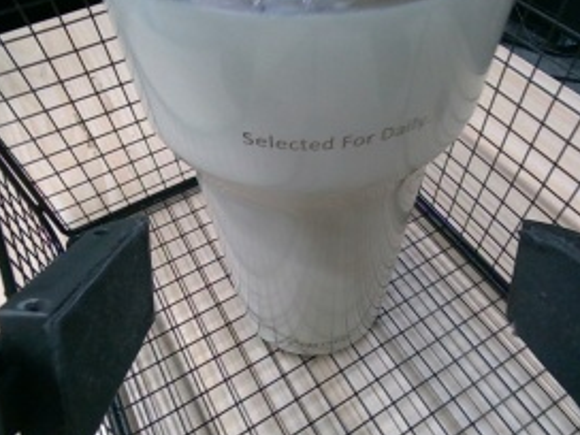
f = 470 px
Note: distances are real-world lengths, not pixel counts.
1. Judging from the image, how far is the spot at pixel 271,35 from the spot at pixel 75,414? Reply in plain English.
That's roughly 68 mm.
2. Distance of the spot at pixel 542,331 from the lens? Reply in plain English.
Looks like 88 mm.
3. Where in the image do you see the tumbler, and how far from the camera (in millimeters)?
303,165, 102 mm
